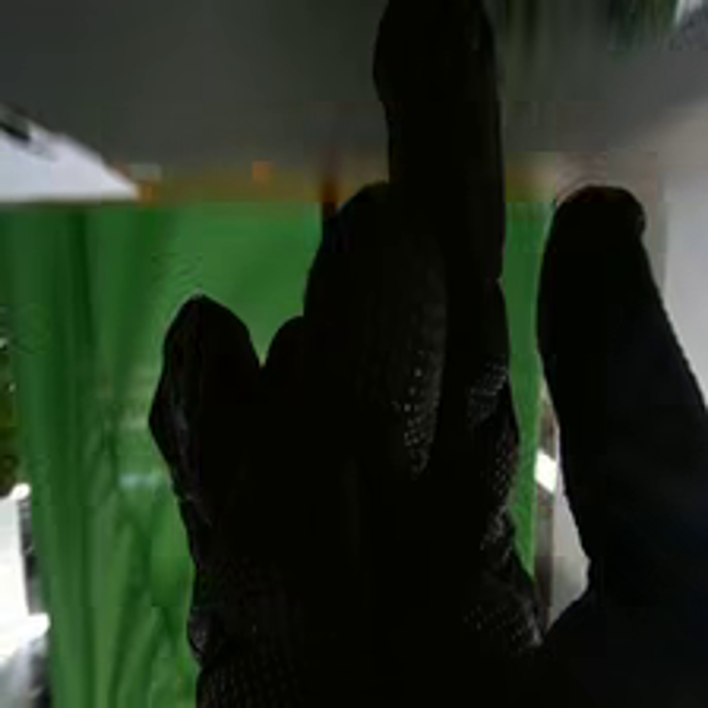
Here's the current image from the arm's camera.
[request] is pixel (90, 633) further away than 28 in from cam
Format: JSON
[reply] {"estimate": true}
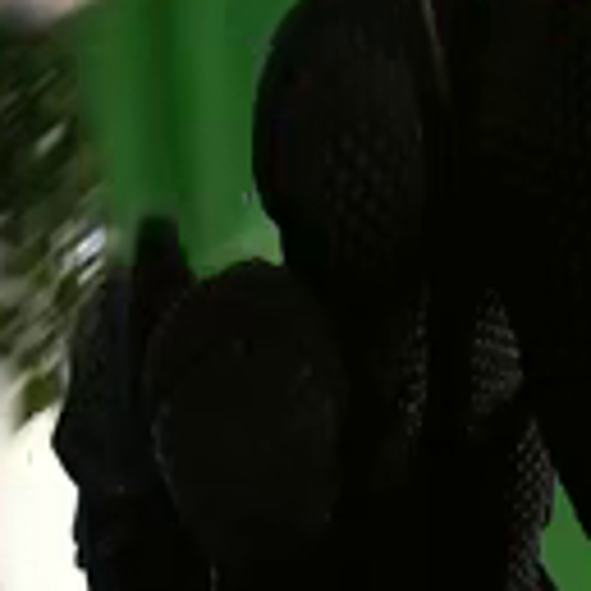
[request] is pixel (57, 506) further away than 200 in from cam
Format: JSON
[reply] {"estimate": false}
